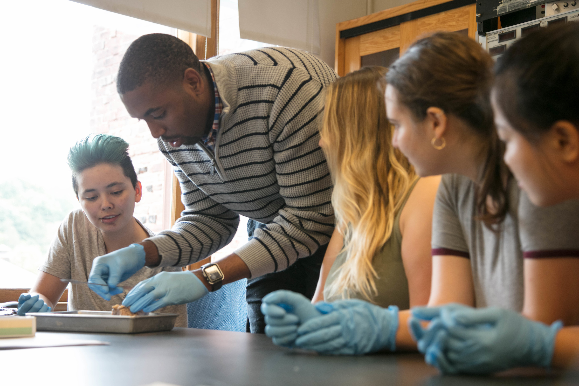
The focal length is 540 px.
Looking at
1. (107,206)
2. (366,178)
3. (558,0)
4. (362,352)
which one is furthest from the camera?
(558,0)

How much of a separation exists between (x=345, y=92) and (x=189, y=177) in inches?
24.6

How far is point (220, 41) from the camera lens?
9.96ft

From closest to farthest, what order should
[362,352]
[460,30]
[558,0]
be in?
1. [362,352]
2. [558,0]
3. [460,30]

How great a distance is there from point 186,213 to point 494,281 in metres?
1.17

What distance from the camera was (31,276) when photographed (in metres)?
2.41

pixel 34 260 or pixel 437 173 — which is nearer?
pixel 437 173

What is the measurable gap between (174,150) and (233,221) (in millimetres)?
312

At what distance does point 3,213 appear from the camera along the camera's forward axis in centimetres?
238

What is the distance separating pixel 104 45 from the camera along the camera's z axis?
2.67 m

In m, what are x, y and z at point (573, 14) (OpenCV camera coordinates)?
(1.11, -0.70, 2.10)

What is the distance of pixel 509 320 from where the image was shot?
1.97 feet

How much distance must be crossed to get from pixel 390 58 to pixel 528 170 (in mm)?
2700

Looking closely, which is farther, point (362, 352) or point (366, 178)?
point (366, 178)

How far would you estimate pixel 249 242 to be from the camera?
4.68ft

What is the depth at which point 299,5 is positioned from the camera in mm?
3266

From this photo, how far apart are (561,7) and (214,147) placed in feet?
5.12

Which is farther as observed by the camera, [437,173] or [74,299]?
[74,299]

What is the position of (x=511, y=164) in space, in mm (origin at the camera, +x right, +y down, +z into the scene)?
(280, -36, 675)

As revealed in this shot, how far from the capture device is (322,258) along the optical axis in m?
1.57

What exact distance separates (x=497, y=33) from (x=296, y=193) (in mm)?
1455

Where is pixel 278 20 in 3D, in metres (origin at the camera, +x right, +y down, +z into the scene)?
(-0.07, -1.01, 3.13)

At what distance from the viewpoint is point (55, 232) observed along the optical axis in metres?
1.93
